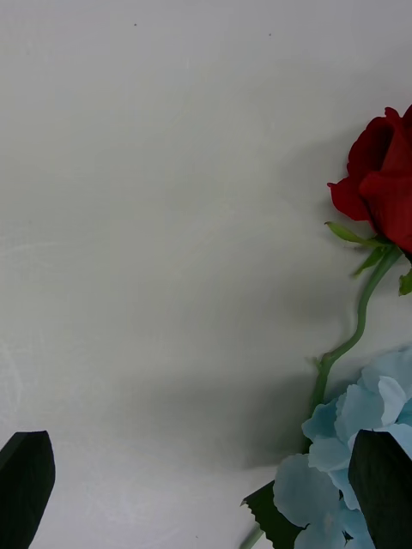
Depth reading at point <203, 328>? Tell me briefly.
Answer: Around 0.194 meters.
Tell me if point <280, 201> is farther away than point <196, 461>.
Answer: no
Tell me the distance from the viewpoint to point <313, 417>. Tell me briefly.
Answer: Roughly 0.207 meters from the viewpoint.
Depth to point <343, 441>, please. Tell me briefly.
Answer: Somewhere near 0.180 meters.
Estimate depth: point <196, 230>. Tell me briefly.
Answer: Roughly 0.178 meters from the viewpoint.
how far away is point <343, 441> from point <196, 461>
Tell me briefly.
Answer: About 0.097 meters apart.
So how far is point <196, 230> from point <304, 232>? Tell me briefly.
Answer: ~0.059 meters
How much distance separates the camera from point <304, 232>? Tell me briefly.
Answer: Looks like 0.183 meters.
